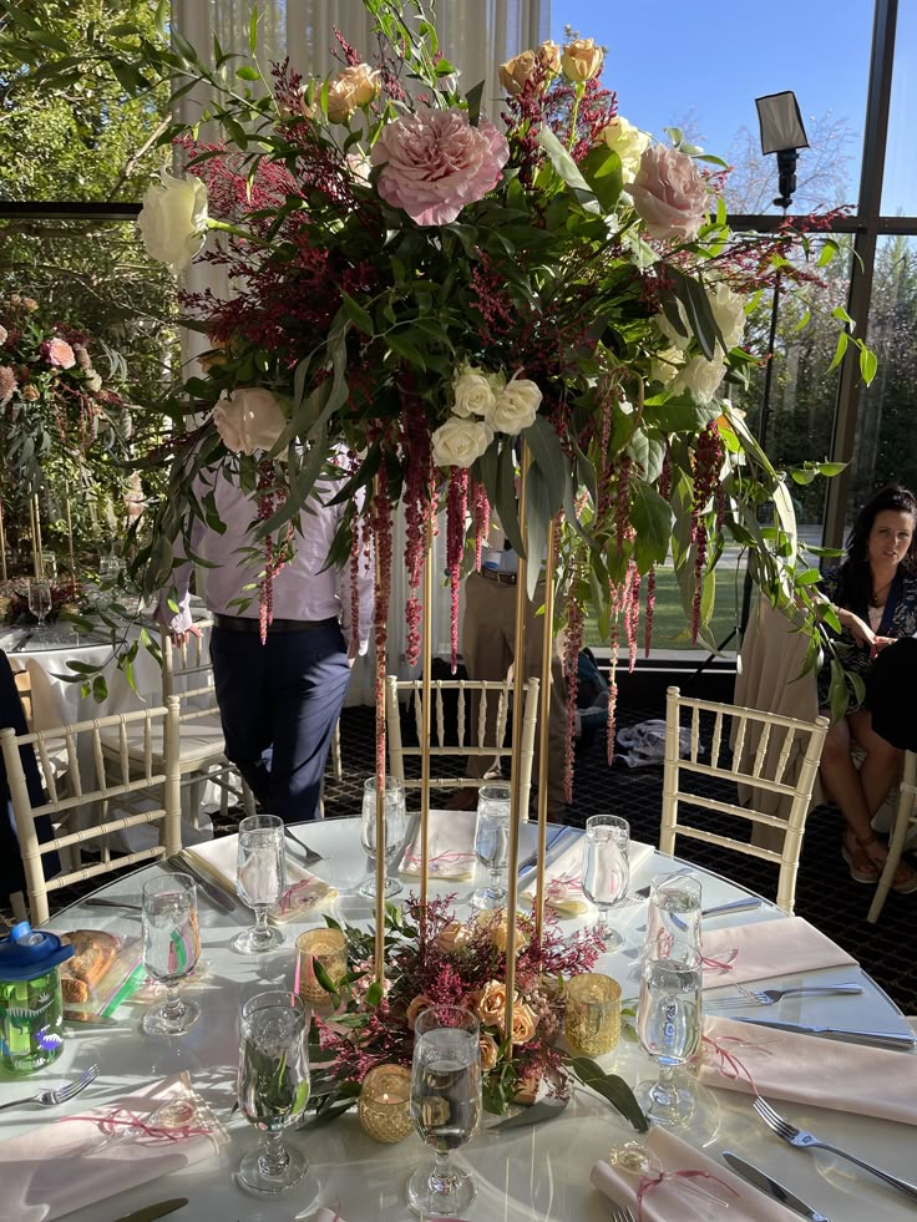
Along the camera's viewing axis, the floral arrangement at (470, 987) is 1.43 m out.
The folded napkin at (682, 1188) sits 1.31 m from the camera.
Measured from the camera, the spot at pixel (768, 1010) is 1.58 m away.
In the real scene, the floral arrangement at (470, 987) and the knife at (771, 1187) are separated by 0.32 m, point to point.
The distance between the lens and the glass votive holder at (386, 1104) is 1.34 m.
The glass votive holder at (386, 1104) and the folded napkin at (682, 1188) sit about 0.27 m from each other.
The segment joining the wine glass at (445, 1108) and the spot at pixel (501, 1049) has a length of 0.16 m.
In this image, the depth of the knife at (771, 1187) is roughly 1.32 m.
